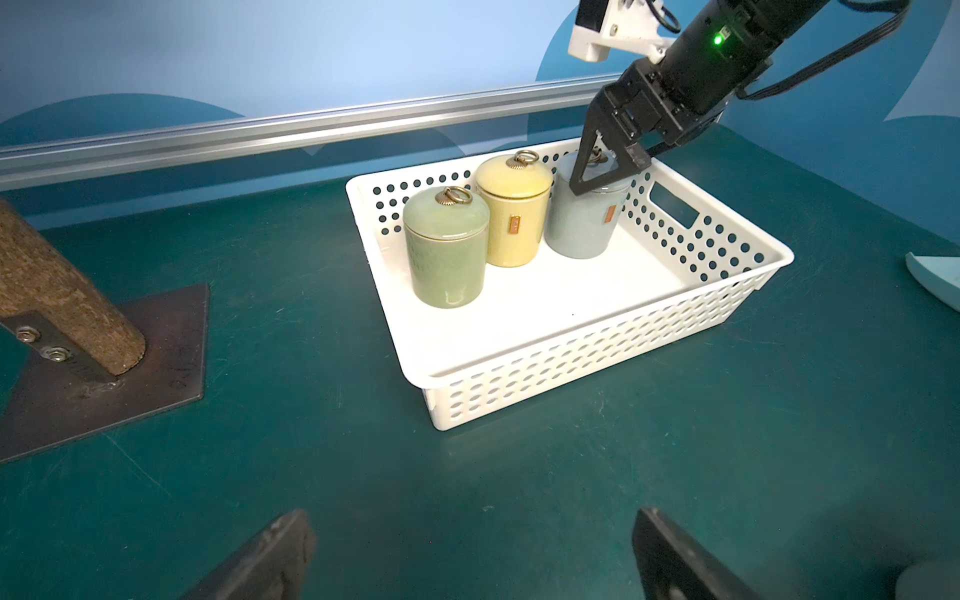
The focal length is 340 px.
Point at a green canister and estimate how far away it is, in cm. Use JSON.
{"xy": [445, 215], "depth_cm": 28.8}
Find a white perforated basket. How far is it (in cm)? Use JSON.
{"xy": [561, 315], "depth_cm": 33.5}
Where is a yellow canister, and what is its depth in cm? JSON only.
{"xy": [515, 180], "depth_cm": 32.2}
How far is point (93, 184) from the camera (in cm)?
40.5
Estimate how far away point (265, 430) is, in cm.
26.0
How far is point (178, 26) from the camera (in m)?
0.361
